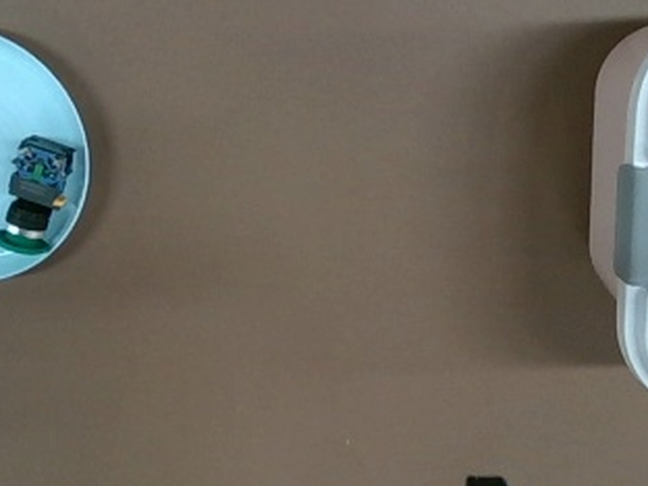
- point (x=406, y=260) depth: 23.6 inches.
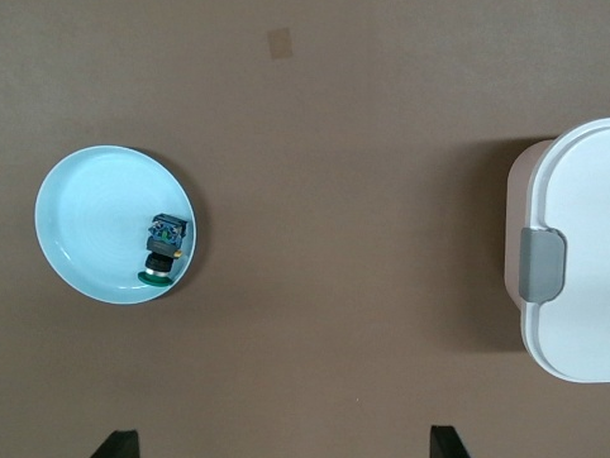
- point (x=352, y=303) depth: 23.2 inches.
